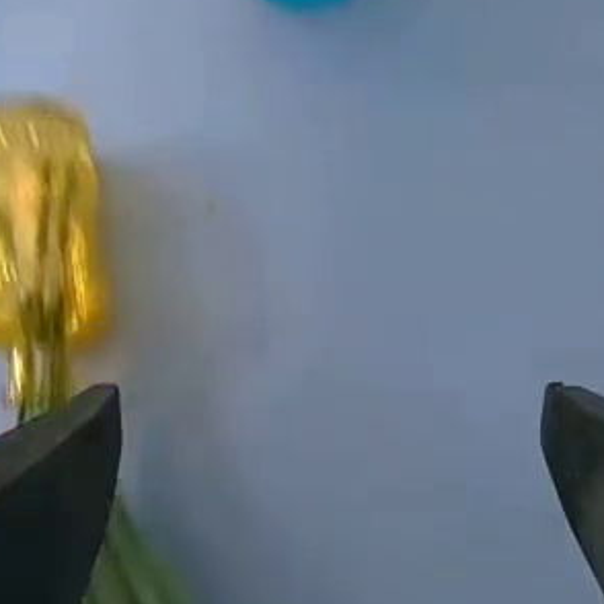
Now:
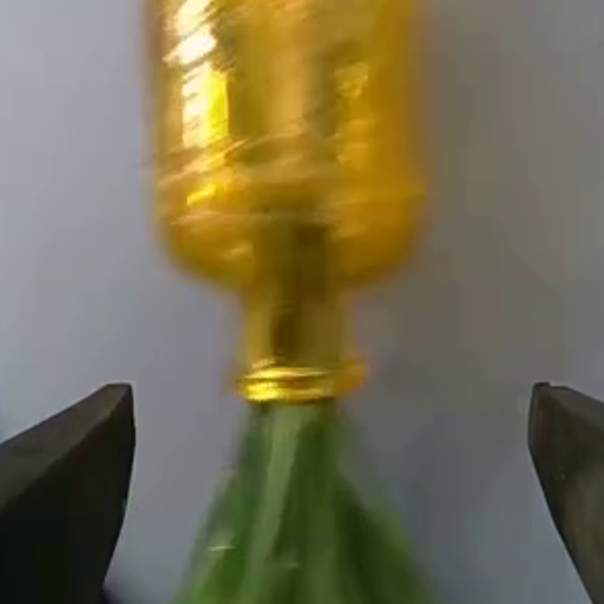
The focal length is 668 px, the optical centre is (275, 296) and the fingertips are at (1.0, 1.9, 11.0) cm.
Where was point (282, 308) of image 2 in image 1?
[32, 351]
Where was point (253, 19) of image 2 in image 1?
[7, 200]
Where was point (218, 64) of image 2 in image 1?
out of view
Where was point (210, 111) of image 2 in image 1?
out of view
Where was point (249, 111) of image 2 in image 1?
[7, 245]
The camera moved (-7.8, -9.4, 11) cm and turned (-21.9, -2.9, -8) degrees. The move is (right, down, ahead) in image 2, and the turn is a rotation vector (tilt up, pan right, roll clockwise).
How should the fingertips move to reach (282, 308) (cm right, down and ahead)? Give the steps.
In image 1: (32, 351)
Lens distortion: small
Corrected for the turn = (32, 351) rotated by (21.9, 2.9, 8) degrees = (71, 57)
Disparity in y = 57 - 308 = -251 px
Pixels from centre = 57 - 296 = -239 px
Depth = (focal length * move down - pixels from centre * move ahead) / disparity = (668 * (-9.4) - (-239) * 11) / (-251) = (-6279.2 - (-2629)) / (-251) = -3650.2 / (-251) = 14.5 cm
Right of the camera = (x - centre x) * depth / focal length = (282 - 275) * 14.5 / 668 = 0.2 cm
Down from the camera = (y - centre y) * depth / focal length = (308 - 296) * 14.5 / 668 = 0.3 cm
From the fingertips = (right, down, depth) - fingertips = (0.2, 0.3, 14.5) - (1.0, 1.9, 11.0) = (-0.8, -1.6, 3.5) cm
Between the fingers? no
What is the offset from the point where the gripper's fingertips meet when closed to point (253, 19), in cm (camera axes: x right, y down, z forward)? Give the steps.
In image 1: (7, 200)
Lens distortion: small
Corrected for the turn = (7, 200) rotated by (21.9, 2.9, 8) degrees = (45, -127)
Disparity in x = 45 - 253 = -208 px
Pixels from centre = 45 - 275 = -230 px
Depth = (focal length * move right - pixels from centre * move ahead) / disparity = (668 * (-7.8) - (-230) * 11) / (-208) = (-5210.4 - (-2530)) / (-208) = -2680.4 / (-208) = 12.9 cm
Right of the camera = (x - centre x) * depth / focal length = (253 - 275) * 12.9 / 668 = -0.4 cm
Down from the camera = (y - centre y) * depth / focal length = (19 - 296) * 12.9 / 668 = -5.3 cm
From the fingertips = (right, down, depth) - fingertips = (-0.4, -5.3, 12.9) - (1.0, 1.9, 11.0) = (-1.4, -7.2, 1.9) cm
Between the fingers? no
